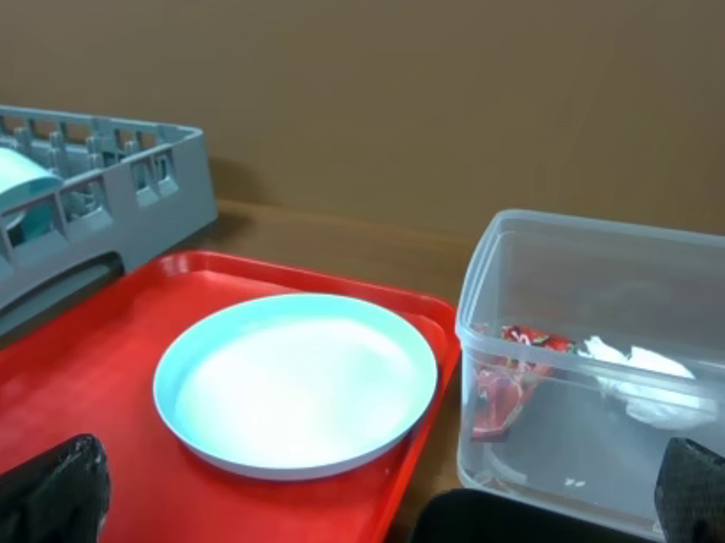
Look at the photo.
Input: How far is the spot at pixel [514, 182] from where the picture was taken?
Output: I'd estimate 0.588 m.
Input: please estimate depth for the spot at pixel [254, 119]
Output: That's 0.662 m.
Input: How far is the spot at pixel [487, 459] from me, looking through this camera?
Output: Approximately 0.324 m.
Input: Nearer to camera: the spot at pixel [73, 89], or the spot at pixel [140, 319]?
Output: The spot at pixel [140, 319] is closer to the camera.
